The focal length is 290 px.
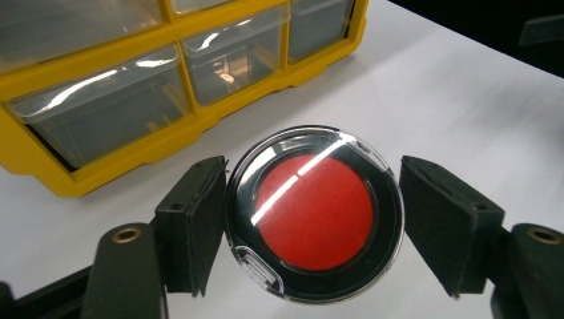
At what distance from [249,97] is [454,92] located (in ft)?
0.880

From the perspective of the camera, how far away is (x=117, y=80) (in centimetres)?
21.1

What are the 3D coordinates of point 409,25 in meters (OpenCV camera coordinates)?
(0.211, -0.223, 0.478)

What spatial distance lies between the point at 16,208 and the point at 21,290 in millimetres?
78

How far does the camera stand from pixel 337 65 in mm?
402

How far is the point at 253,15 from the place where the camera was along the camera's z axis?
26.2 cm

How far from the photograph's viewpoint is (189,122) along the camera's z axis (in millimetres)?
290

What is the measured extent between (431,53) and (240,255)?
0.461m

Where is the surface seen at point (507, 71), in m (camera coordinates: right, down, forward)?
(0.322, -0.127, 0.409)

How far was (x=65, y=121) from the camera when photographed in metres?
0.217

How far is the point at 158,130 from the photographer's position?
280 mm

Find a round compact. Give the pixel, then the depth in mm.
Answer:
(315, 213), 82 mm

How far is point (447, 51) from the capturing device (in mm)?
436

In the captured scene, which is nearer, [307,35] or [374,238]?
[374,238]

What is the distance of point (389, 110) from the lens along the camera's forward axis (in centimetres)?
35.0

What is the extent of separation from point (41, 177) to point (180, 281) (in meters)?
0.215

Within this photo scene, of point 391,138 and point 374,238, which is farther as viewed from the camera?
point 391,138

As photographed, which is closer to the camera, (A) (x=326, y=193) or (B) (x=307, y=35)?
(A) (x=326, y=193)
